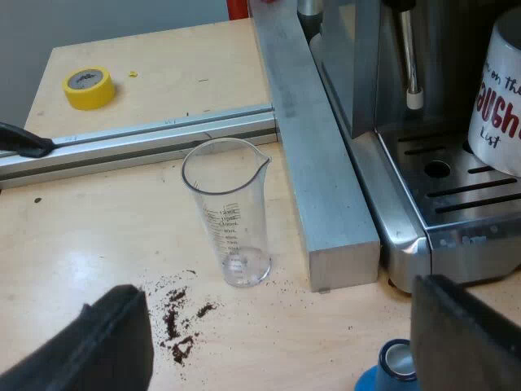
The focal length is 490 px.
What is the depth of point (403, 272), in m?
0.350
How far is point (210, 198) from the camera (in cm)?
31.0
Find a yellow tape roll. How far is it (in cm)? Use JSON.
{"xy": [89, 87], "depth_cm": 58.2}
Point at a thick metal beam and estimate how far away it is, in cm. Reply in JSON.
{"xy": [313, 155], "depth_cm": 41.3}
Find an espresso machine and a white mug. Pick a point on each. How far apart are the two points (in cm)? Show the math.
Espresso machine: at (382, 65), depth ≈ 37.5 cm
White mug: at (498, 106), depth ≈ 34.1 cm
Difference across the image ≈ 8.1 cm
Depth difference = 37.5 − 34.1 = 3.4 cm
Straight-line distance = √(difference across the image² + depth difference²) = √(8.1² + 3.4²) = 8.8 cm
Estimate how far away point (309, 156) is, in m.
0.413
